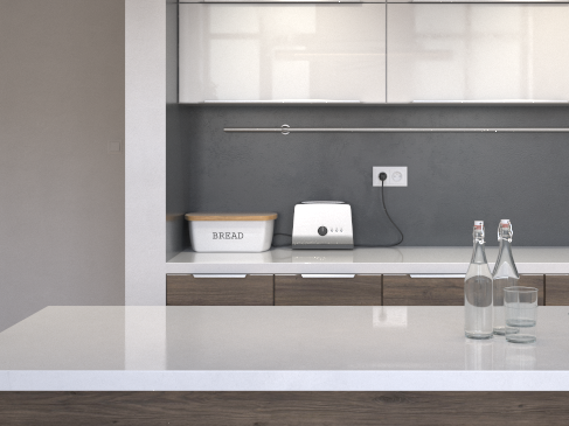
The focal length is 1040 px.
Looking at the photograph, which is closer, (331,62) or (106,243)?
(331,62)

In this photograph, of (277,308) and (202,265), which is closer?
(277,308)

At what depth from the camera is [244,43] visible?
4.09m

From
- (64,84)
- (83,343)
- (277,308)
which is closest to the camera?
(83,343)

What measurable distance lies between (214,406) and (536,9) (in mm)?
2415

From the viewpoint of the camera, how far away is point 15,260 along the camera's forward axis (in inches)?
227

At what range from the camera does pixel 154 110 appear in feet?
12.6

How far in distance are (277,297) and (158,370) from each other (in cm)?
181

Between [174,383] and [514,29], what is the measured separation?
2.49 m

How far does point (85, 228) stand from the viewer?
5719 mm

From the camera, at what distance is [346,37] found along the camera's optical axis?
406 centimetres

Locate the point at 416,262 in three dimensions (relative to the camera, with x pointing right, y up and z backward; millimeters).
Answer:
(492, -182, -3857)

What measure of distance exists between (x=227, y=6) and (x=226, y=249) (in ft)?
3.20

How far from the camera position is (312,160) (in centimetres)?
443

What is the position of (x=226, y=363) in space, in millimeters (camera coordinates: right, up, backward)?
(-117, -303, -2131)

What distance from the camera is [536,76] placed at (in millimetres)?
4031

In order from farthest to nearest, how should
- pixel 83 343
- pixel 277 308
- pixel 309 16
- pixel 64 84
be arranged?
1. pixel 64 84
2. pixel 309 16
3. pixel 277 308
4. pixel 83 343

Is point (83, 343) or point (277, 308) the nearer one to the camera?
point (83, 343)

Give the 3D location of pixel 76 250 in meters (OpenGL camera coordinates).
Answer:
(-1.13, -0.20, -5.73)

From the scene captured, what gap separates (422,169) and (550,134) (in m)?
0.57

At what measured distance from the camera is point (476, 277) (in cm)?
233

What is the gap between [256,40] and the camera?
4.09m

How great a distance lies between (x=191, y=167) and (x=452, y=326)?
2145 millimetres
